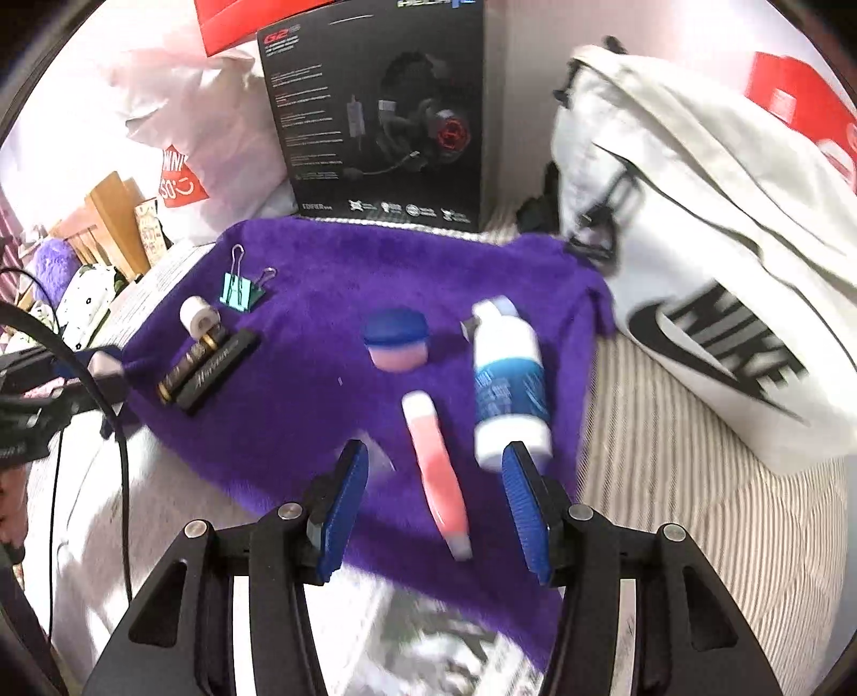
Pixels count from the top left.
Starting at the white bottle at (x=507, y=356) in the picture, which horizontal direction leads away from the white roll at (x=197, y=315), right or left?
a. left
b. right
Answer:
b
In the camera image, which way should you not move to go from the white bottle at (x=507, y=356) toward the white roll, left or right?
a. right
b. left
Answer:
a
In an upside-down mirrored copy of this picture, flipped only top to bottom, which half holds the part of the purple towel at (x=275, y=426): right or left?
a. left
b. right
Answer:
a
